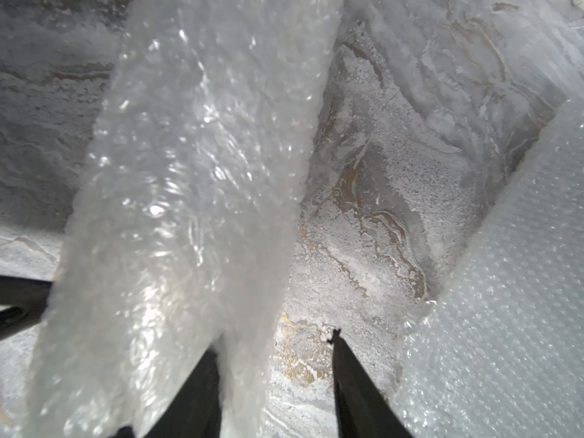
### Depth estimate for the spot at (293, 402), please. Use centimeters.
19.0cm, roughly.

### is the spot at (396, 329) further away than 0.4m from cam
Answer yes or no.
no

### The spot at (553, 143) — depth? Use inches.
Roughly 8.5in from the viewpoint.

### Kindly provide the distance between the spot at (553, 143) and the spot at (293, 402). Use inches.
Somewhere around 11.6in.

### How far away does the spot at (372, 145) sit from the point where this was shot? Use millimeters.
Roughly 181mm from the viewpoint.

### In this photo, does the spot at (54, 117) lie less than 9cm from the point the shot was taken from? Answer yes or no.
no

